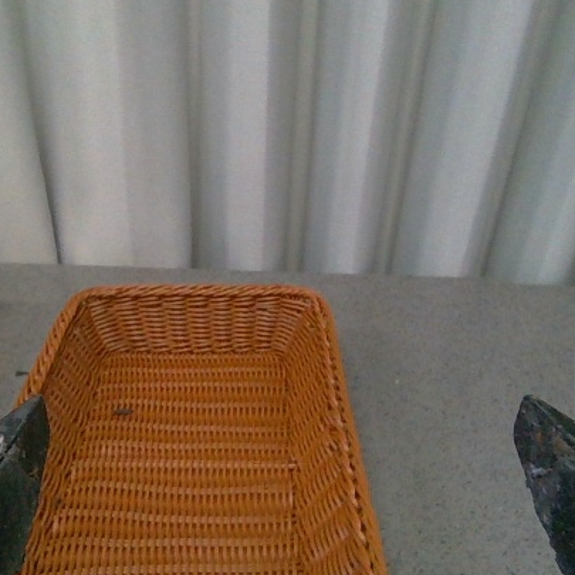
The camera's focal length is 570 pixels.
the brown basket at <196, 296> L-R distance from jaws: Left: 3.6 centimeters
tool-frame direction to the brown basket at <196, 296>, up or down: Down
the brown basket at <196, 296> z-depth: 53.5 centimeters
